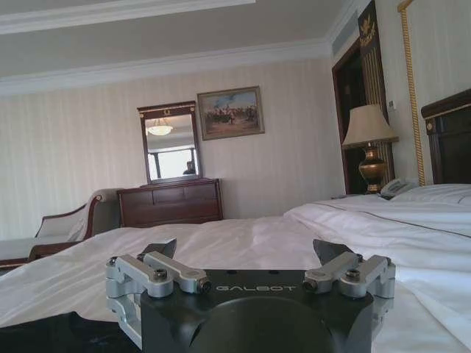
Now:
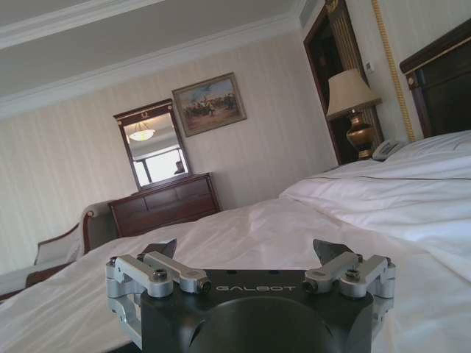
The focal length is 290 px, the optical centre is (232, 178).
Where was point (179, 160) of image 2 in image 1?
[191, 160]
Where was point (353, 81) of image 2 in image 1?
[374, 116]
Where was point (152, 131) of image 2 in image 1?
[170, 128]
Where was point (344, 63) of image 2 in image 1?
[368, 97]
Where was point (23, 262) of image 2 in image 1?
[26, 233]
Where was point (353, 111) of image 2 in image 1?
[369, 144]
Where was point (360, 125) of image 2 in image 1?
[374, 159]
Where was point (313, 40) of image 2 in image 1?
[341, 68]
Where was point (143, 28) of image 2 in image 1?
[181, 31]
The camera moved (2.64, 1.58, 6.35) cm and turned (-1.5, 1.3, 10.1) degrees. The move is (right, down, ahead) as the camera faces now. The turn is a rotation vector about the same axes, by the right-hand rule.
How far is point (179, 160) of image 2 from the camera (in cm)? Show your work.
In image 1: (191, 160)
Lens distortion: small
Corrected for the turn = (191, 160) rotated by (1.5, -1.3, -10.1) degrees = (181, 160)
Shift in x = 181 - 179 = 2 px, too small to triangulate
Estimated depth ≈ 343.7 cm
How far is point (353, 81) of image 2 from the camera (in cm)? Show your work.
In image 1: (374, 116)
Lens distortion: small
Corrected for the turn = (374, 116) rotated by (1.5, -1.3, -10.1) degrees = (353, 85)
Shift in y = 85 - 81 = 4 px, too small to triangulate
Estimated depth ≈ 215.0 cm
